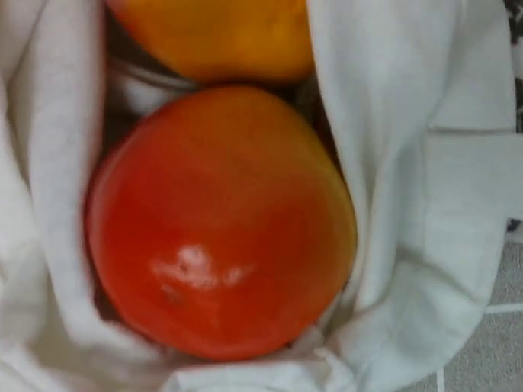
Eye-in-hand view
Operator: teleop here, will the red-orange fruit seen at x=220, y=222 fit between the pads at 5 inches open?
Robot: yes
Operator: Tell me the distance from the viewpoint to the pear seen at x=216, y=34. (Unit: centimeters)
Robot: About 16.0 centimeters from the camera.
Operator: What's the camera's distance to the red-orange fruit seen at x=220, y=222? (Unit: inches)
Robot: About 6.5 inches from the camera.
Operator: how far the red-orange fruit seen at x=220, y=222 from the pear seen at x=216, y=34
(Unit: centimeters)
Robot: Estimated: 4.3 centimeters.
